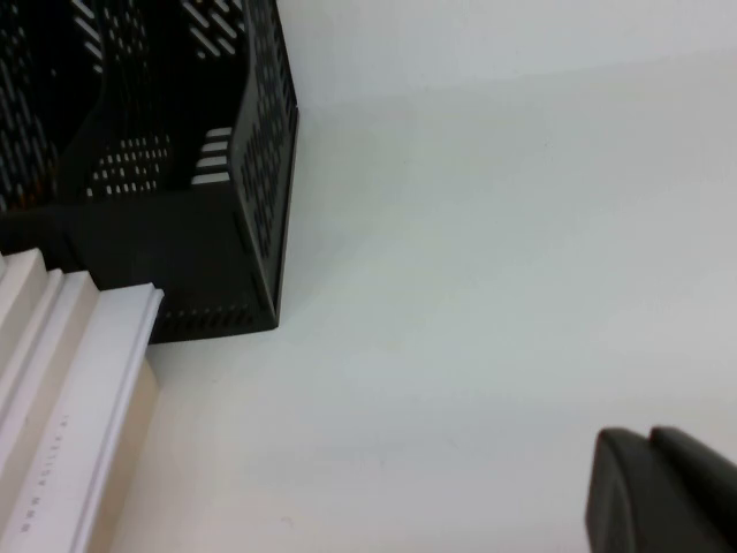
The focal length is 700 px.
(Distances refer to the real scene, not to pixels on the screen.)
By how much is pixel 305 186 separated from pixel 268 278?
5.12 inches

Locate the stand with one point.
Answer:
(259, 173)

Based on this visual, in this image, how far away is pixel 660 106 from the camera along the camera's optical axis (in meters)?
0.498

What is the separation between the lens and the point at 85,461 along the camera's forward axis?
27.0 cm

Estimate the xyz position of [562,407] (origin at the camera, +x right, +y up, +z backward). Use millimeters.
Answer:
(89, -52, -317)

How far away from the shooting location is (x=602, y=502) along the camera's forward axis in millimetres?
111

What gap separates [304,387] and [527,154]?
0.236m

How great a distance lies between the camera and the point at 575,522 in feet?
0.905

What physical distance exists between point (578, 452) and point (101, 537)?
19.9 centimetres

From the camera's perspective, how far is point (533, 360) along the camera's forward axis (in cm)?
33.9

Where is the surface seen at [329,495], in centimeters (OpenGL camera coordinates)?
(-1.5, -8.6, -29.6)

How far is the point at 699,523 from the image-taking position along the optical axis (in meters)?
0.085

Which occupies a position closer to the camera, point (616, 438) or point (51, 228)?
point (616, 438)

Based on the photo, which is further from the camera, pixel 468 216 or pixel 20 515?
pixel 468 216

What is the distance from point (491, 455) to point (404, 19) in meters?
0.380

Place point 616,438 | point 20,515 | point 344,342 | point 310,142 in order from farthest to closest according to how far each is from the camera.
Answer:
point 310,142 → point 344,342 → point 20,515 → point 616,438

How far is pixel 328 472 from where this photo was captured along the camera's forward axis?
30.4cm

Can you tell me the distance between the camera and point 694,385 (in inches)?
12.53
